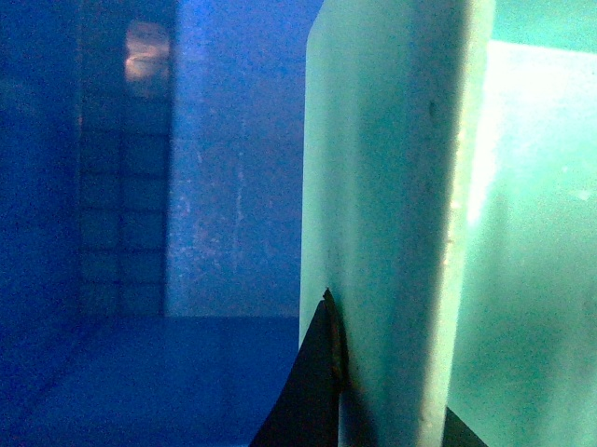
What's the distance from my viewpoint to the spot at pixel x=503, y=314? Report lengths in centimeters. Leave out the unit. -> 17.2
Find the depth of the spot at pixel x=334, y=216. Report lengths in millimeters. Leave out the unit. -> 95
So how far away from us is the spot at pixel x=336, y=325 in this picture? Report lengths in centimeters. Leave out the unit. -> 8.6
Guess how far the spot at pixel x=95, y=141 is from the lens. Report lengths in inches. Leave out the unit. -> 10.7
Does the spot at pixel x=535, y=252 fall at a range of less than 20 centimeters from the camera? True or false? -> True.
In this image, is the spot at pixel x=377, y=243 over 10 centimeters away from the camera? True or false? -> False.
